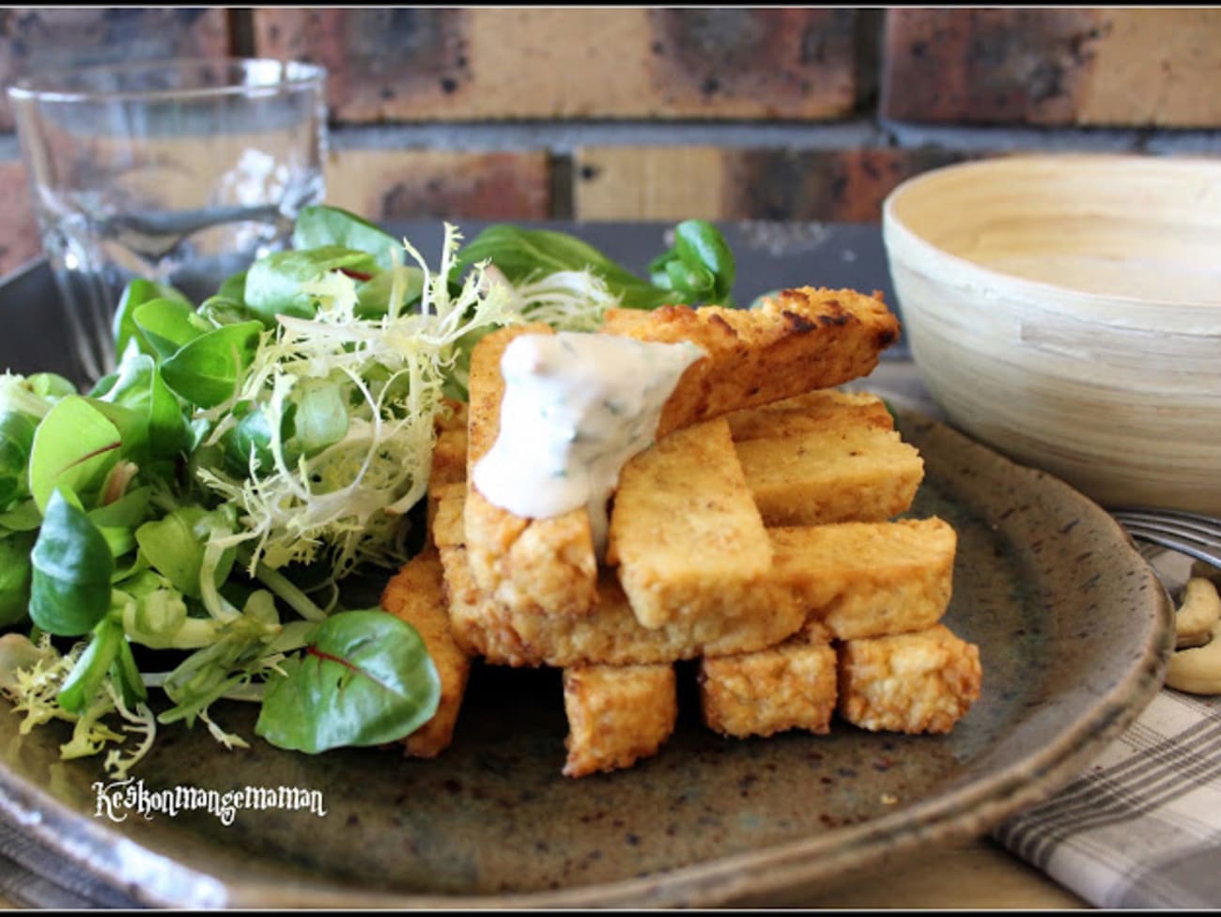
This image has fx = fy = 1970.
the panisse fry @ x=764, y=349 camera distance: 42.8 centimeters
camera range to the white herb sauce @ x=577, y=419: 37.7 centimeters
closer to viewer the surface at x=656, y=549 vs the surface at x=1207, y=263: The surface at x=656, y=549
